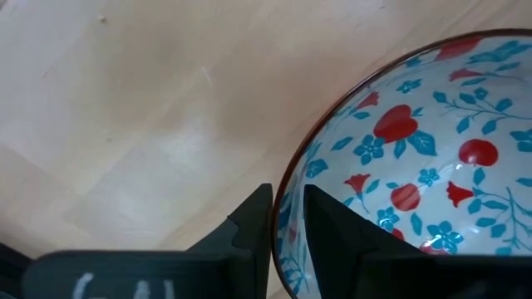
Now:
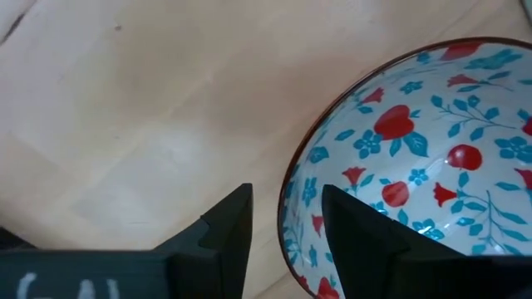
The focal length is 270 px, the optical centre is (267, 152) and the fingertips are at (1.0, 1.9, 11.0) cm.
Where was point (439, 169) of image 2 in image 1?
[450, 167]
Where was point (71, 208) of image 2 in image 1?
[63, 216]
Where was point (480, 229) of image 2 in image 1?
[503, 230]
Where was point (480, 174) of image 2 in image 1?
[498, 169]
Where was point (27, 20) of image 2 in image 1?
[5, 12]
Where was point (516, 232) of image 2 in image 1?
out of view
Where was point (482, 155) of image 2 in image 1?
[497, 149]
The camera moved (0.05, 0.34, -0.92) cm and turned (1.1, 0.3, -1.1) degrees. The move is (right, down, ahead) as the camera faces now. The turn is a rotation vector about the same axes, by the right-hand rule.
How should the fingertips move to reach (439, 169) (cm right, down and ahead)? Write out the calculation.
Match in image 1: (450, 167)
Lens distortion: small
Without the rotation = (450, 167) rotated by (-1.1, -0.3, 1.1) degrees = (448, 176)
Disparity in x = 448 − 439 = 9 px, too small to triangulate
Estimated depth ≈ 14.2 cm
Right of the camera = (x − centre x) × depth / focal length = (439 − 267) × 14.2 / 270 = 9.0 cm
Down from the camera = (y − centre y) × depth / focal length = (169 − 152) × 14.2 / 270 = 0.9 cm
Offset = (right, down, depth) − fingertips = (9.0, 0.9, 14.2) − (1.0, 1.9, 11.0) = (8.0, -1.0, 3.2) cm
Between the fingers? no
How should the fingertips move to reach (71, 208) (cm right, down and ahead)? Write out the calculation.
Match in image 1: (63, 216)
Lens distortion: small
Without the rotation = (63, 216) rotated by (-1.1, -0.3, 1.1) degrees = (59, 218)
Disparity in x = 59 − 71 = -12 px
Pixels from centre = 59 − 267 = -208 px
Depth = (focal length × move right − pixels from centre × move ahead) / disparity = (270 × 0.05 − (-208) × (-0.92)) / (-12) = (13.5 − 191.36) / (-12) = -177.86 / (-12) = 14.8 cm
Right of the camera ≈ -10.9 cm
Down from the camera ≈ 3.2 cm
Offset = (right, down, depth) − fingertips = (-10.9, 3.2, 14.8) − (1.0, 1.9, 11.0) = (-11.9, 1.3, 3.8) cm
Between the fingers? no
